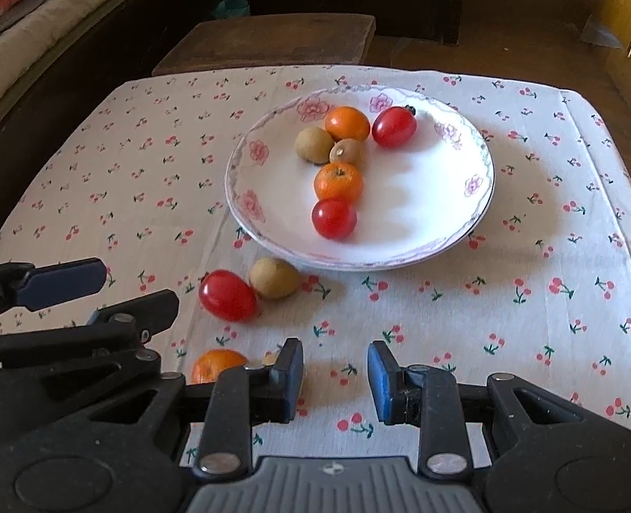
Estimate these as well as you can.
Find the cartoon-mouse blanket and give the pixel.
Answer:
not visible
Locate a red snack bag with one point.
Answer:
can't see any red snack bag
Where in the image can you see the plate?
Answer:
(477,210)
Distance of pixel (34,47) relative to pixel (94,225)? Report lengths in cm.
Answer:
around 28.4 cm
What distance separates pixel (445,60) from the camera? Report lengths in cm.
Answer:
around 81.2 cm
